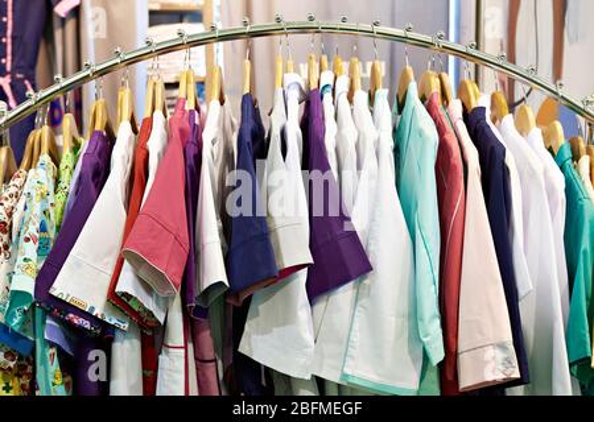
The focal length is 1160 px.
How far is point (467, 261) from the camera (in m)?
2.250
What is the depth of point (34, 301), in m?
2.223
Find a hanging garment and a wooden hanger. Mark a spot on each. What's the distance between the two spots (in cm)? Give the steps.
Hanging garment: at (421, 222), depth ≈ 226.6 cm
Wooden hanger: at (375, 73), depth ≈ 255.3 cm
Difference in the image plane ≈ 33.5 cm
Depth difference = 255.3 − 226.6 = 28.7 cm
Total distance = √(difference in the image plane² + depth difference²) = √(33.5² + 28.7²) = 44.1 cm
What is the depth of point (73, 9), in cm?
332.5
